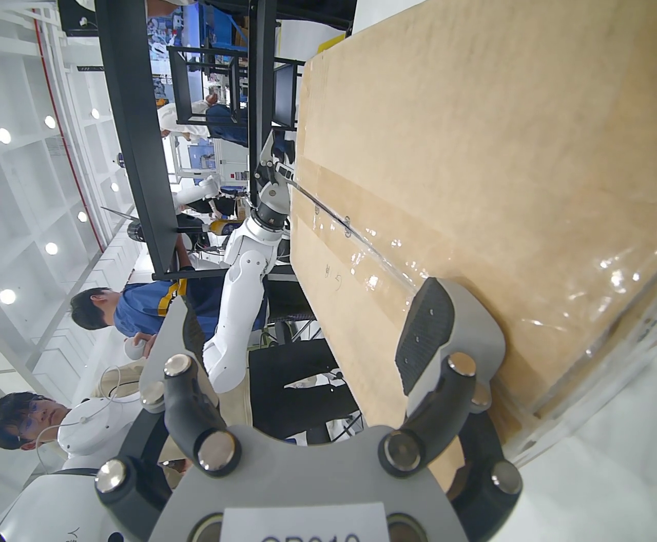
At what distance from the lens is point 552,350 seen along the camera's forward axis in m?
0.070

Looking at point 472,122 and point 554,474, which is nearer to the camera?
point 472,122

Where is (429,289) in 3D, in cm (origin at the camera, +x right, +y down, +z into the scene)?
(4.2, 0.9, 9.6)

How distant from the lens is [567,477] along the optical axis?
17.9 centimetres

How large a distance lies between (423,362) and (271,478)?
56 millimetres

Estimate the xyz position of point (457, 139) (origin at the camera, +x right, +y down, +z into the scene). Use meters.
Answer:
(0.054, -0.051, 0.094)

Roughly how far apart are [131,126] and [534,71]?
30.37 inches

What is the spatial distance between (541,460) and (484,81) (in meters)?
0.297

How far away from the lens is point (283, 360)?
0.840 metres

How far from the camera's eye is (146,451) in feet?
0.214

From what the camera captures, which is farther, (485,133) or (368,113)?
(368,113)

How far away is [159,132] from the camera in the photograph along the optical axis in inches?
29.89

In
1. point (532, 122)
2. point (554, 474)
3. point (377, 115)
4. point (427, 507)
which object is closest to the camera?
point (427, 507)

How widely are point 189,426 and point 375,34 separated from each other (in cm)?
19.4

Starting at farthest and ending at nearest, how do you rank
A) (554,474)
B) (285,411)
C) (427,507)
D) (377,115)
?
1. (285,411)
2. (554,474)
3. (377,115)
4. (427,507)

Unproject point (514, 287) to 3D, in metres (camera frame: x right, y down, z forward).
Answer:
(0.064, 0.006, 0.079)

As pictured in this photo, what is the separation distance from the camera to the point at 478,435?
0.229ft

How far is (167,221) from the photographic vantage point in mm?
799

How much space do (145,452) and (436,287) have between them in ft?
0.348

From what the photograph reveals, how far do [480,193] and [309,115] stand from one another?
8.24 inches

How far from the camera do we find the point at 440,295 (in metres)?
0.090

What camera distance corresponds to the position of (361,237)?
6.83 inches

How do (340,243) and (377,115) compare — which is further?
(340,243)
